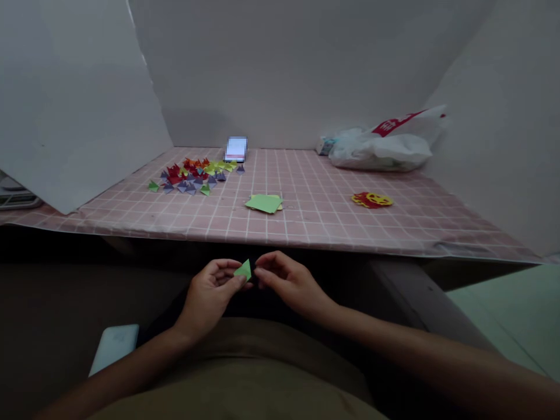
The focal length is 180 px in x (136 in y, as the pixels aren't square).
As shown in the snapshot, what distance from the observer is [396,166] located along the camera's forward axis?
2.282 ft

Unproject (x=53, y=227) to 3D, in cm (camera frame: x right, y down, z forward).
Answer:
(-48.9, 5.0, 29.3)

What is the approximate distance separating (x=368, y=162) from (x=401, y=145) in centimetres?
8.7

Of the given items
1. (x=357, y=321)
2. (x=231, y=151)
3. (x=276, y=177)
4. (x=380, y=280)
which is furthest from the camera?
(x=231, y=151)

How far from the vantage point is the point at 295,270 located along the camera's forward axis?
266 millimetres

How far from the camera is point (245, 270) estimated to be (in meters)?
0.287

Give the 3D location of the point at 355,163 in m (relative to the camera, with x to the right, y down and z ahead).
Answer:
(0.227, -0.190, 0.643)

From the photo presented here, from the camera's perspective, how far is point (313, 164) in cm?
70.7

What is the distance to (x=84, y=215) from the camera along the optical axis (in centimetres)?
32.4

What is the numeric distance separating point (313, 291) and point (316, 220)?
8.28 inches

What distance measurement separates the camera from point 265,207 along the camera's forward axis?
0.426 m

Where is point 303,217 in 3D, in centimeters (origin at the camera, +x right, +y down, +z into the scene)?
(4.9, 2.3, 43.0)

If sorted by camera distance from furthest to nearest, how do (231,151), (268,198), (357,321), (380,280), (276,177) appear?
1. (231,151)
2. (276,177)
3. (268,198)
4. (380,280)
5. (357,321)

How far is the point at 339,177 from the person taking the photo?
0.639 meters

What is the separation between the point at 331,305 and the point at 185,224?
12.13 inches

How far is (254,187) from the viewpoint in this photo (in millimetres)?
516

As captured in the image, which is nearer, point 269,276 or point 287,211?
point 269,276

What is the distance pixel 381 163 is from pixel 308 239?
476 mm

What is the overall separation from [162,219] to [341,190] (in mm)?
474

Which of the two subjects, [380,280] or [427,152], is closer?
[380,280]

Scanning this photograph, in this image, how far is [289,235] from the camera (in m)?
0.375

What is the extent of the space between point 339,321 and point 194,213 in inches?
13.63

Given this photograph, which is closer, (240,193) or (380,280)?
(380,280)
